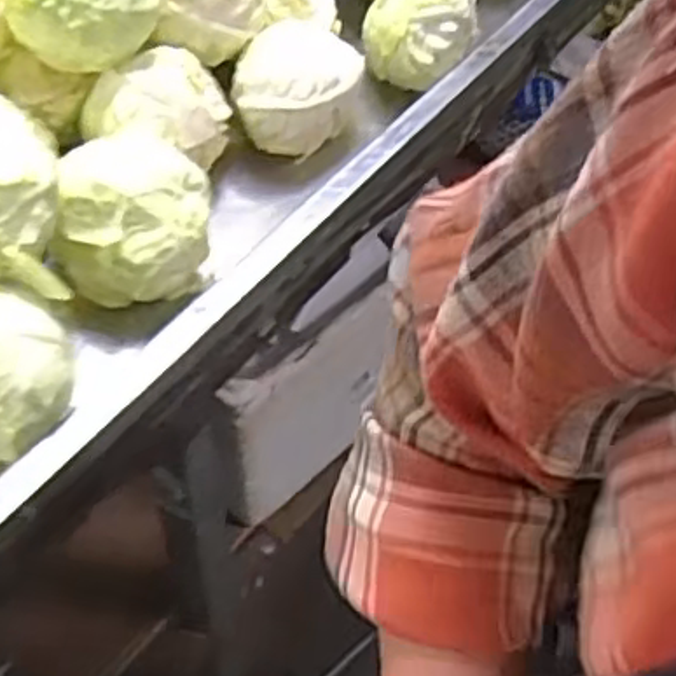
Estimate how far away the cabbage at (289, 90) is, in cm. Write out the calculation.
Endpoints: (296, 19), (296, 159)
Real size: about 10.7 cm
Size in pixels = 159 - 19 = 140 px
Focal length: about 1000 px
Depth = focal length * real size / size in pixels = 1000 * 10.7 / 140 = 76.4 cm
